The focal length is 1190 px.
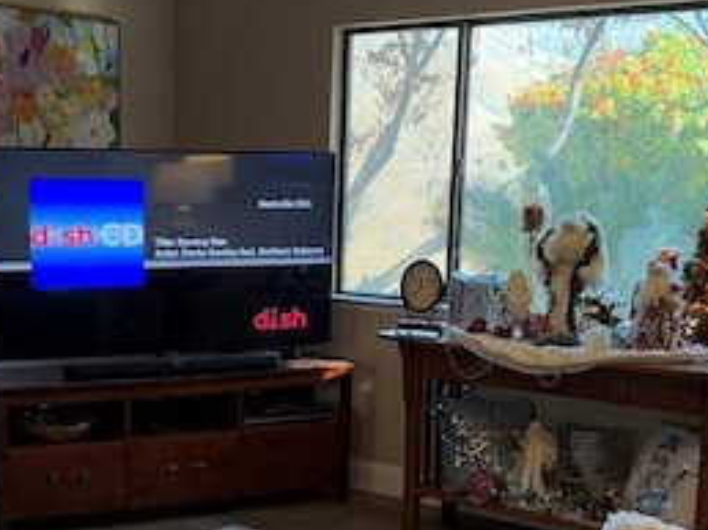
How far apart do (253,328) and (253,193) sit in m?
0.58

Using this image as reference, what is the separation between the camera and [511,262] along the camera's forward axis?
5.14m

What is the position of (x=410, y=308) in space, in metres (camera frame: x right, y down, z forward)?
(0.23, 0.19, 5.11)

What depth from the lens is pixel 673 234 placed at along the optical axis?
4.72 meters

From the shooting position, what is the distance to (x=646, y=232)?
15.7 feet

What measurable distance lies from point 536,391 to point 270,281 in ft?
4.20

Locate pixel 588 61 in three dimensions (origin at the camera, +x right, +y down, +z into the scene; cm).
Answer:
(92, -79, 491)

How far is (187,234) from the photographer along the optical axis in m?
5.00

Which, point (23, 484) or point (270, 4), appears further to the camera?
point (270, 4)

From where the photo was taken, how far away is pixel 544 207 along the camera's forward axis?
4958 mm

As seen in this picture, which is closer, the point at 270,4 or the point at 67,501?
the point at 67,501

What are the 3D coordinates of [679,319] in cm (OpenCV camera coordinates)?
(114, 20, 430)

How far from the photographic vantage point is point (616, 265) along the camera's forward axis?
4841mm

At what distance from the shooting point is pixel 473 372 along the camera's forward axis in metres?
4.62

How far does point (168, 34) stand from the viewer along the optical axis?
595cm

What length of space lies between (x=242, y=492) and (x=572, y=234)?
1.75 m

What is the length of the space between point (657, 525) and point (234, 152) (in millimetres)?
3254

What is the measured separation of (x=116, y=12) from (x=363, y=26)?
3.86 feet

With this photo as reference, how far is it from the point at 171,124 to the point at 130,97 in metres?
0.30

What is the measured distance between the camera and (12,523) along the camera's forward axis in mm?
4571
